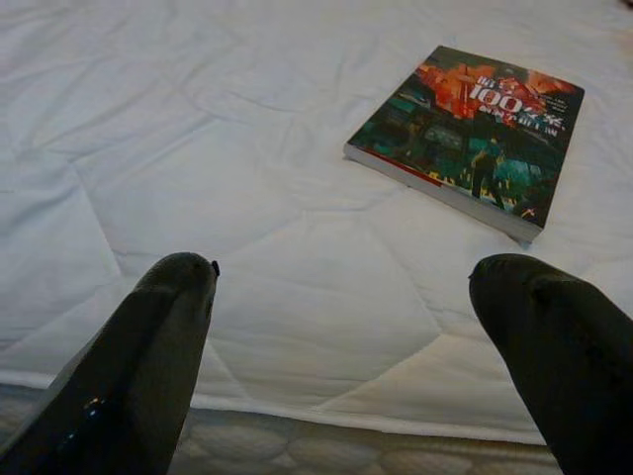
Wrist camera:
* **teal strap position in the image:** Not found
* **the book at [475, 129] depth value:** 31.1 centimeters
